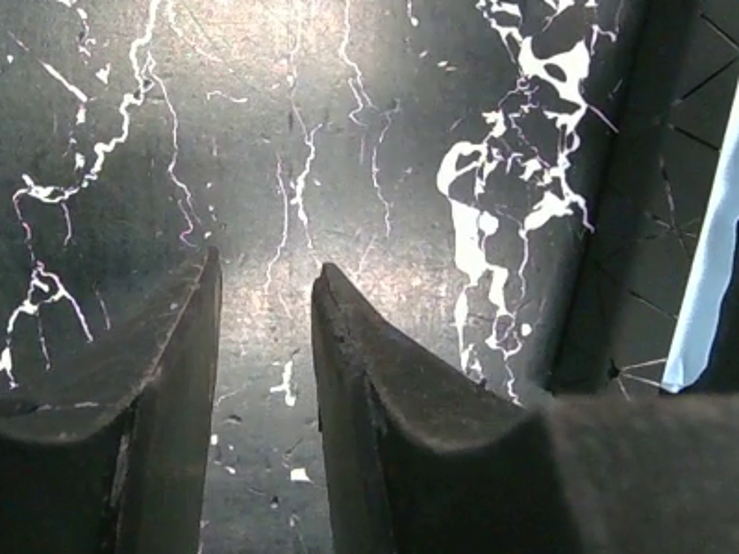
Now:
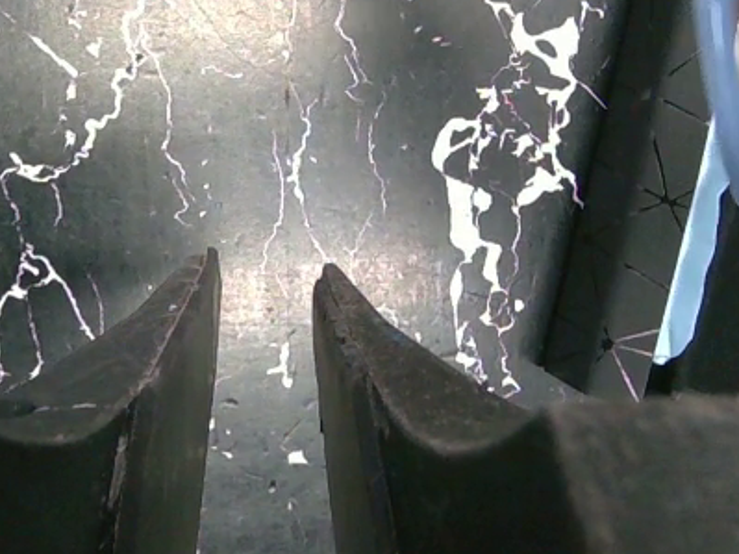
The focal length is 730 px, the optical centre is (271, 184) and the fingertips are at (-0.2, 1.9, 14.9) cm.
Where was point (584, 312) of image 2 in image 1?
[592, 338]
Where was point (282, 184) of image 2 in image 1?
[286, 206]
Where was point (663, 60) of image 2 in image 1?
[675, 84]
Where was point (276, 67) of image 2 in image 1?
[281, 92]
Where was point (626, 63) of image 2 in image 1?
[638, 87]
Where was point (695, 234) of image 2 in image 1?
[707, 261]
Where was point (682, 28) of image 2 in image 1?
[694, 52]
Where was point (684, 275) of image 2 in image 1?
[694, 303]
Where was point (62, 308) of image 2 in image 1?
[71, 324]
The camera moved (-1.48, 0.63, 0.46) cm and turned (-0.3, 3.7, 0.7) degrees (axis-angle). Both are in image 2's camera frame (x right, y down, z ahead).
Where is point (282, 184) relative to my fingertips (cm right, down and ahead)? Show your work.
Same point in image 1: (286, 206)
Lens distortion: small
With the camera's turn undone = (286, 206) rotated by (0.3, -3.7, -0.7) degrees = (239, 202)
Shift in x = 239 − 282 = -43 px
Pixels from centre = 239 − 271 = -32 px
Depth = (focal length × move right − pixels from centre × move ahead) ÷ shift = (730 × (-1.48) − (-32) × 0.46) ÷ (-43) = (-1080.4 − (-14.72)) ÷ (-43) = -1065.68 ÷ (-43) = 24.8 cm
Right of the camera = (x − centre x) × depth ÷ focal length = (282 − 271) × 24.8 ÷ 730 = 0.4 cm
Down from the camera = (y − centre y) × depth ÷ focal length = (184 − 184) × 24.8 ÷ 730 = 0.0 cm
From the fingertips = (right, down, depth) − fingertips = (0.4, 0.0, 24.8) − (-0.2, 1.9, 14.9) = (0.6, -1.9, 9.9) cm
Would the fingertips close on that exact spot? no
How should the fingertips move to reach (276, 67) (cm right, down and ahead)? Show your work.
Same point in image 1: (281, 92)
Lens distortion: small
With the camera's turn undone = (281, 92) rotated by (0.3, -3.7, -0.7) degrees = (233, 88)
Shift in x = 233 − 276 = -43 px
Pixels from centre = 233 − 271 = -38 px
Depth = (focal length × move right − pixels from centre × move ahead) ÷ shift = (730 × (-1.48) − (-38) × 0.46) ÷ (-43) = (-1080.4 − (-17.48)) ÷ (-43) = -1062.92 ÷ (-43) = 24.7 cm
Right of the camera = (x − centre x) × depth ÷ focal length = (276 − 271) × 24.7 ÷ 730 = 0.2 cm
Down from the camera = (y − centre y) × depth ÷ focal length = (67 − 184) × 24.7 ÷ 730 = -4.0 cm
From the fingertips = (right, down, depth) − fingertips = (0.2, -4.0, 24.7) − (-0.2, 1.9, 14.9) = (0.4, -5.9, 9.8) cm
Would the fingertips close on that exact spot? no
